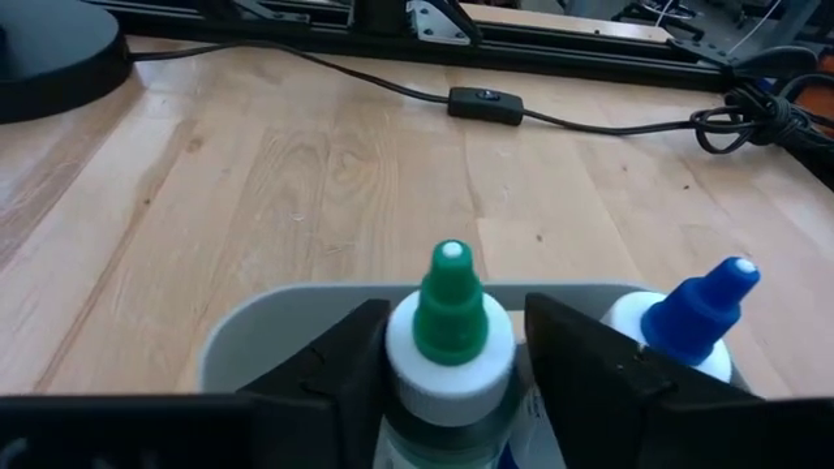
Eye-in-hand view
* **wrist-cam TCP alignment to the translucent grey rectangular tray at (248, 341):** 56 mm left and 9 mm down
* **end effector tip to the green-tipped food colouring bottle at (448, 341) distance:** 28 mm
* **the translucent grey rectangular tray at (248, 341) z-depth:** 111 mm
